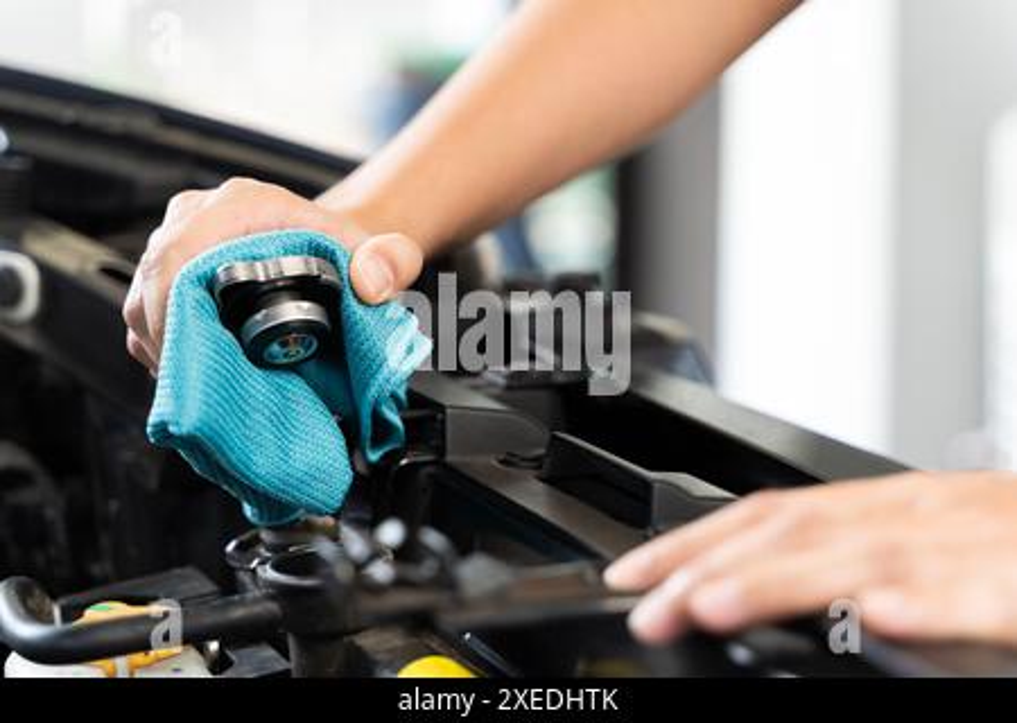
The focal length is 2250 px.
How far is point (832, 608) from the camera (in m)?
0.845
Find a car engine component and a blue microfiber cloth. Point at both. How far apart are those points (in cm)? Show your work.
Car engine component: pixel (279, 306), depth ≈ 104.7 cm
Blue microfiber cloth: pixel (281, 405), depth ≈ 105.4 cm
Offset in the image plane ≈ 4.6 cm
Depth offset = 105.4 - 104.7 = 0.7 cm
Total distance = √(offset in the image plane² + depth offset²) = √(4.6² + 0.7²) = 4.7 cm
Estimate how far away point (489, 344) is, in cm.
133.1
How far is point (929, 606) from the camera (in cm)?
83.0
